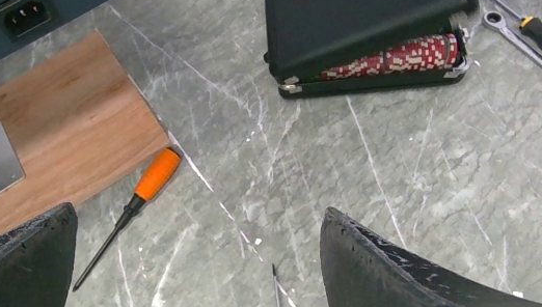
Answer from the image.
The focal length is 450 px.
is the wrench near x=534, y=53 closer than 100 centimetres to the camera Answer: Yep.
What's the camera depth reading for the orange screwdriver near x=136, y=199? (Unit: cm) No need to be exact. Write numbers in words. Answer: Forty-eight centimetres.
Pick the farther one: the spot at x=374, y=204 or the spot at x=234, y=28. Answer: The spot at x=234, y=28.
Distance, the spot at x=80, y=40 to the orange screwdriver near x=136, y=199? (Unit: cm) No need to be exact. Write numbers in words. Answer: Twenty-seven centimetres.
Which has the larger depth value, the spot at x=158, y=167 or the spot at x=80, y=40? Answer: The spot at x=80, y=40.
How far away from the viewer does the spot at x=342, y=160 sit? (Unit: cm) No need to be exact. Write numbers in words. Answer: Fifty-one centimetres.
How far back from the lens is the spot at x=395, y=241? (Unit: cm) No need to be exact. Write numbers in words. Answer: Forty-six centimetres.
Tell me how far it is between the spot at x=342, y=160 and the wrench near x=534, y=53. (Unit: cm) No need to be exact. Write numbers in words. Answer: Twenty-six centimetres.
